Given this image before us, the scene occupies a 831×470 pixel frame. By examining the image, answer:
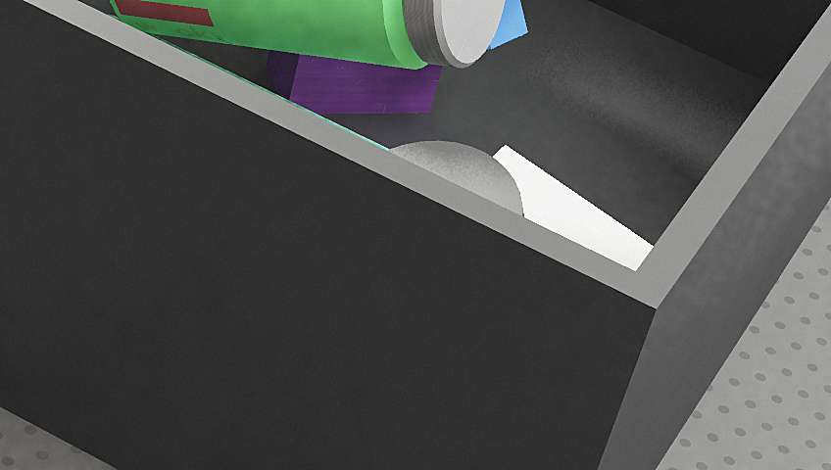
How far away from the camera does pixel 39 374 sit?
0.882m

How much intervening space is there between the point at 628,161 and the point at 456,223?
0.332 m

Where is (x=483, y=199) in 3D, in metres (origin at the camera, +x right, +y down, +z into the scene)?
(0.021, -0.011, 0.770)

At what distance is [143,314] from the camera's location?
33.24 inches

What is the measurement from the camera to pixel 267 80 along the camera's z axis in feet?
3.526

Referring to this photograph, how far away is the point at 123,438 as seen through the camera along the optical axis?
879 millimetres

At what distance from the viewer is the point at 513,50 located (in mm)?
1131

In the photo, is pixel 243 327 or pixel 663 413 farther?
pixel 663 413

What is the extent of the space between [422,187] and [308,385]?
94 millimetres

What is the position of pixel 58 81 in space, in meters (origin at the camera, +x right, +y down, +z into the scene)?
(-0.113, -0.048, 0.808)

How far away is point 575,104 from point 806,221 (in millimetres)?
119

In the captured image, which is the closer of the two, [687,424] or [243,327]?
[243,327]

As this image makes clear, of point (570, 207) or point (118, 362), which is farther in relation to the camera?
point (570, 207)

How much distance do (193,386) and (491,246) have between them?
0.454 ft

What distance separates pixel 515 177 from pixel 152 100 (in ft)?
0.586

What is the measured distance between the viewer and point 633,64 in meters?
1.143

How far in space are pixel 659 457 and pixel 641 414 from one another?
0.372 feet

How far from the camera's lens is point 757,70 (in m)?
1.154

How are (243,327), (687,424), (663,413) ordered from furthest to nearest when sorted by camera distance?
(687,424) > (663,413) > (243,327)

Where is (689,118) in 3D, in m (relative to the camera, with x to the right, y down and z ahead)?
(0.120, -0.051, 1.120)

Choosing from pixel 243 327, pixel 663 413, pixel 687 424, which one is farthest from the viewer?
pixel 687 424

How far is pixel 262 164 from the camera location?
78.7cm

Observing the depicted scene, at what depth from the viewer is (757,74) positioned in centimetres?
115.5
